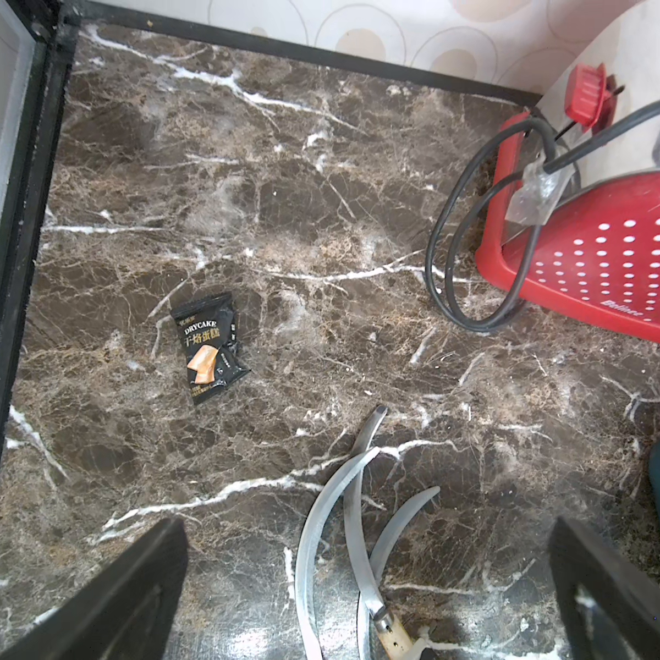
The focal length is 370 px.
Q: For an arm entering from the left edge of the camera's view, which of the blade at x=371, y=599 or the small black snack packet at x=206, y=324 is first in line?
(1) the blade
(2) the small black snack packet
A: (2)
Q: Scanning the image from left to right, is the blade at x=371, y=599 passed before the small black snack packet at x=206, y=324?
(1) yes
(2) no
A: (2)
